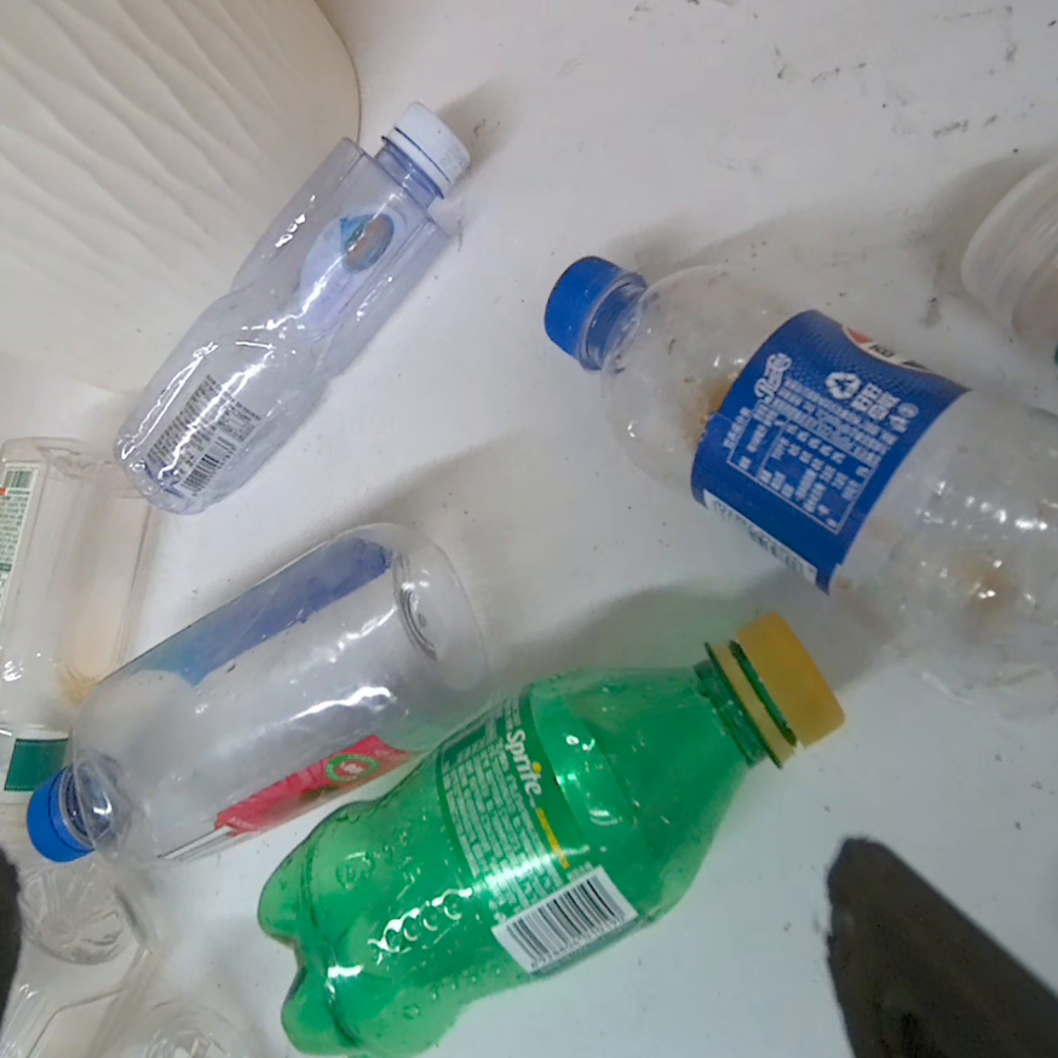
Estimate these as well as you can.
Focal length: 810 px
Q1. Give the true size of the small green plastic bottle along its longest axis. Answer in cm. Number only.
A1. 15.6

Q2. The small green plastic bottle — depth (cm)? Number only.
A2. 19.9

